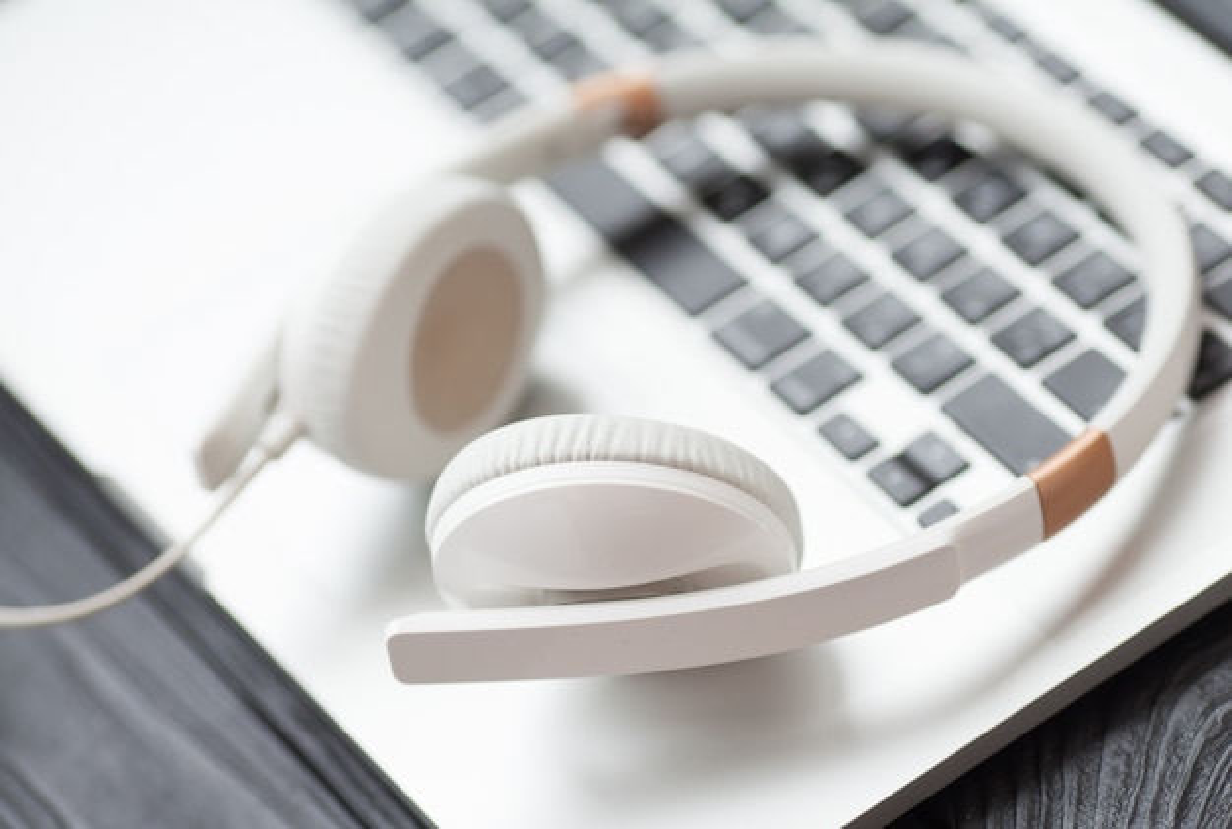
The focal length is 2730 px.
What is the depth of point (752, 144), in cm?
68.2
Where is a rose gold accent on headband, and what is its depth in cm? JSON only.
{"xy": [1073, 479], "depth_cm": 54.6}
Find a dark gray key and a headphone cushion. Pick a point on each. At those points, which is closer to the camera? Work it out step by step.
Dark gray key: at (646, 235), depth ≈ 66.3 cm
Headphone cushion: at (611, 446), depth ≈ 51.4 cm
Depths: 51.4 < 66.3
Answer: headphone cushion
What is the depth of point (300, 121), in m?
0.702
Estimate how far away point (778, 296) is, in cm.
63.8
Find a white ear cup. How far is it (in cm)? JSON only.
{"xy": [605, 514], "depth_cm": 51.2}
